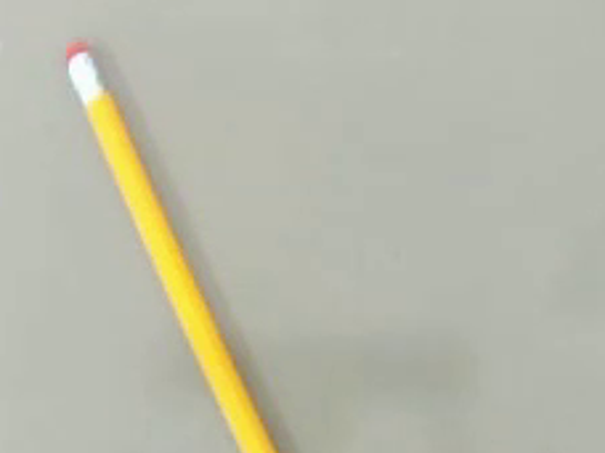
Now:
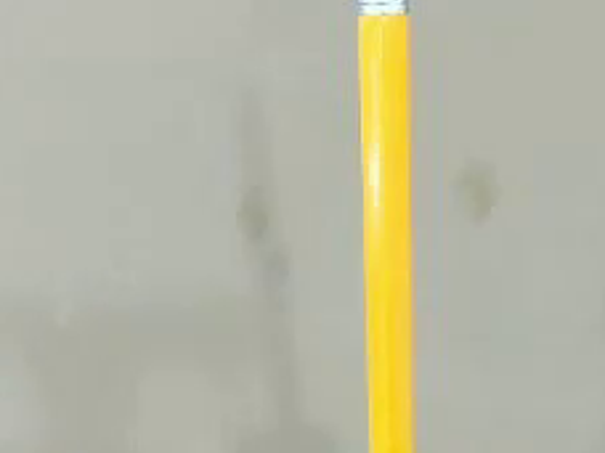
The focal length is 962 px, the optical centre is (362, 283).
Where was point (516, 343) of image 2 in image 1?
[404, 5]
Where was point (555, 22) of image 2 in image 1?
out of view
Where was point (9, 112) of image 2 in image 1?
out of view
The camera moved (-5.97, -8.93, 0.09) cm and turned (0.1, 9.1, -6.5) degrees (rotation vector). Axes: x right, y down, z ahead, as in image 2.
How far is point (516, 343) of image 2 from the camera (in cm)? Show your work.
Same point in image 1: (404, 5)
Lens distortion: too large to triangulate
Depth by eye ≈ 24.6 cm
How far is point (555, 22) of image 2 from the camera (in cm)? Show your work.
Same point in image 1: out of view, so can't triangulate
Depth by eye ≈ 24.8 cm
